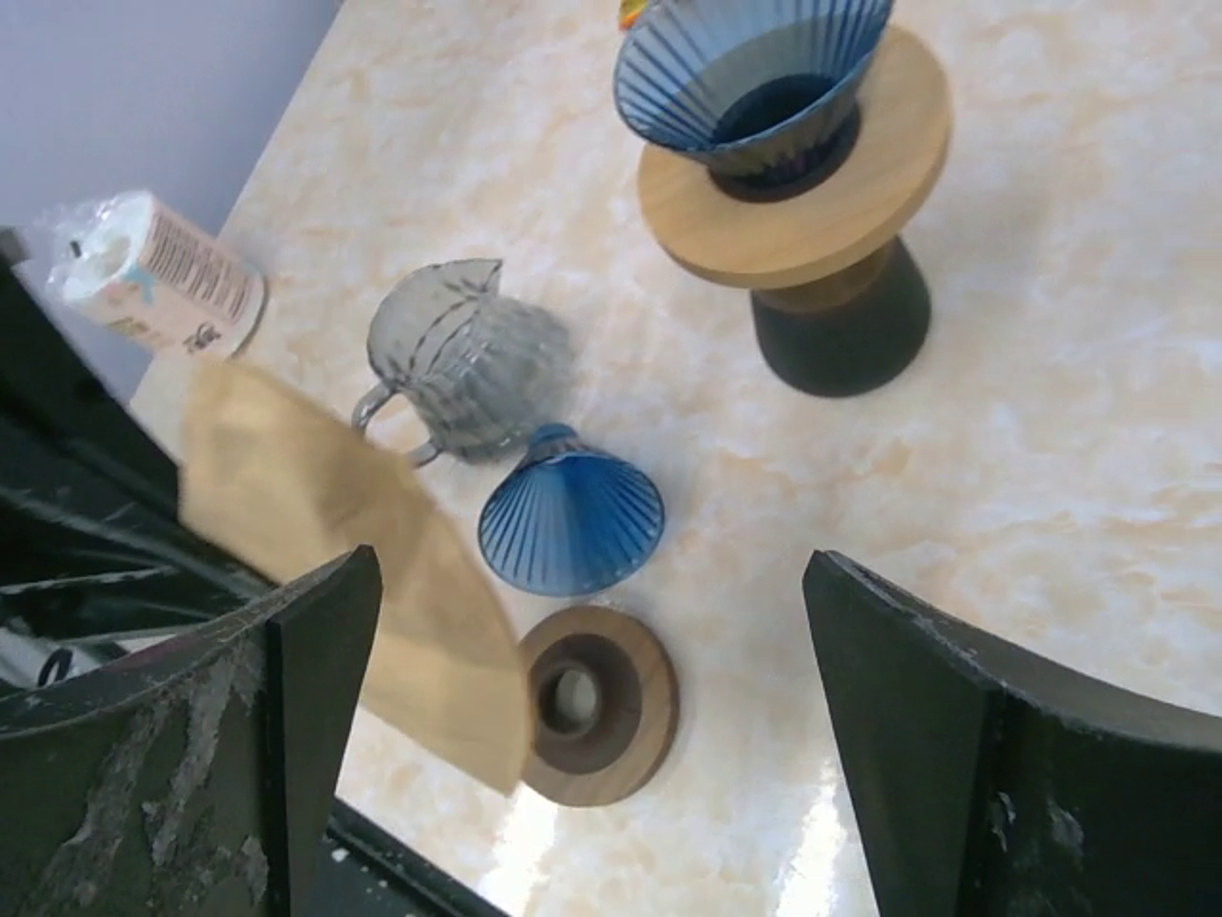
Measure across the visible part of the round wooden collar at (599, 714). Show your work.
Real size ≈ 9.7 cm
Edges: (598, 606), (601, 804)
Size in the image = √((601 - 598)² + (804 - 606)²) = 198 px
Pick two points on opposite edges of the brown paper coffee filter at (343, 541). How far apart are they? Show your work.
Real size ≈ 11.9 cm
Edges: (193, 390), (532, 732)
Size in the image = √((532 - 193)² + (732 - 390)²) = 482 px
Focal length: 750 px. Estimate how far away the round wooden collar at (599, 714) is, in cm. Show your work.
Depth = focal length · real size / size in the image = 750 · 9.7 / 198 = 36.7 cm
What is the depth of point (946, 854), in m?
0.09
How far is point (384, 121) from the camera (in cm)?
67.7
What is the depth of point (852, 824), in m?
0.32
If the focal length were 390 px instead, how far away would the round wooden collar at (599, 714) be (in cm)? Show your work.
Depth = focal length · real size / size in the image = 390 · 9.7 / 198 = 19.1 cm
